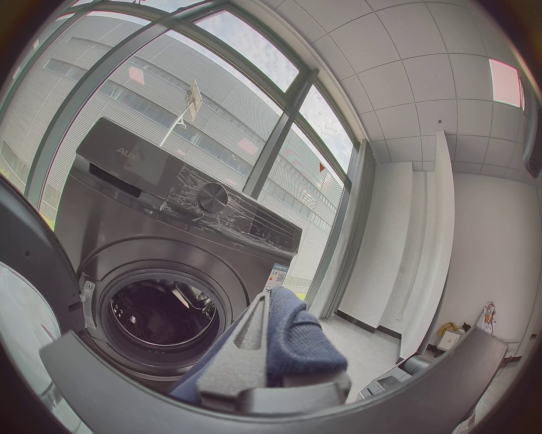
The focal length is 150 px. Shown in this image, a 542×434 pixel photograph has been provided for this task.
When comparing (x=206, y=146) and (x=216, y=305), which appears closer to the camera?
(x=216, y=305)

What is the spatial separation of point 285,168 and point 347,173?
4.496ft

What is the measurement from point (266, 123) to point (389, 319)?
300.6cm

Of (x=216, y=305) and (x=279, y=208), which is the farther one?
(x=279, y=208)

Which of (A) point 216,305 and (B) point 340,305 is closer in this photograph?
(A) point 216,305

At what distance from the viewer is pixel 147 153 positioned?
20.6 cm

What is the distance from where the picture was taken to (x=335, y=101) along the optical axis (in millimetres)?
1709

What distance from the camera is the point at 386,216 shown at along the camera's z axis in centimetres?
201.3

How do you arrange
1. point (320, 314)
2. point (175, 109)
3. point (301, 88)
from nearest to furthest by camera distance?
point (175, 109), point (301, 88), point (320, 314)

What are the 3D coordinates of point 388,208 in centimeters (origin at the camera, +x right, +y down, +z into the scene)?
(194.0, -13.3, 202.4)

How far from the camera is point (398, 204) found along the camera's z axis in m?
1.926

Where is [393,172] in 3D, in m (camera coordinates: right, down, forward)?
(2.237, -0.808, 2.131)

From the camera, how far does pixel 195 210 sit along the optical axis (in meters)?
0.264

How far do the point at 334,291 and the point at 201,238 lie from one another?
6.547 ft

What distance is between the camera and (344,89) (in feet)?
4.852

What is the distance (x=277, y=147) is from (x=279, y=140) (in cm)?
6.8

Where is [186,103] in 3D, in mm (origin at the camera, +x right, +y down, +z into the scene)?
(-613, -815, 796)

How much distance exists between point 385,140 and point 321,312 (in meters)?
2.831

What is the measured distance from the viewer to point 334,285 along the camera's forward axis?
5.620ft

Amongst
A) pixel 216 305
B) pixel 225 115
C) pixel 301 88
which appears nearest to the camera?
pixel 216 305

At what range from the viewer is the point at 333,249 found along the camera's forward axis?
1.891 m

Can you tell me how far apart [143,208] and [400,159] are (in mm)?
3343

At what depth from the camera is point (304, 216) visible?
5.352ft
